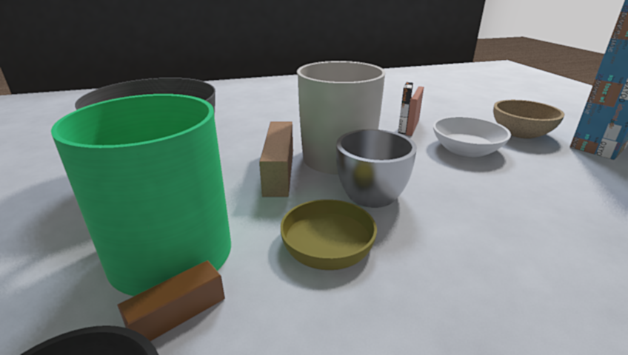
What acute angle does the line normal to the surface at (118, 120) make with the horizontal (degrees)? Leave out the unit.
0
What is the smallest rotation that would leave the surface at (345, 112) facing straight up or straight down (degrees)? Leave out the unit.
88
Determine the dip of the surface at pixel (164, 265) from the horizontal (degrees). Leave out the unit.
90
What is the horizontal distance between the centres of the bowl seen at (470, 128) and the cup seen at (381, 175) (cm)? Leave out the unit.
17.0
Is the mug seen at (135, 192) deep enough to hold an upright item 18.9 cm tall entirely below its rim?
Nope.
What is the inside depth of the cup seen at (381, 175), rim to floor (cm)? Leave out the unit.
4.6
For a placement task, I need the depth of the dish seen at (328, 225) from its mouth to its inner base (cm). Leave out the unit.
1.2
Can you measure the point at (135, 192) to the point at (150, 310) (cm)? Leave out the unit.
6.8
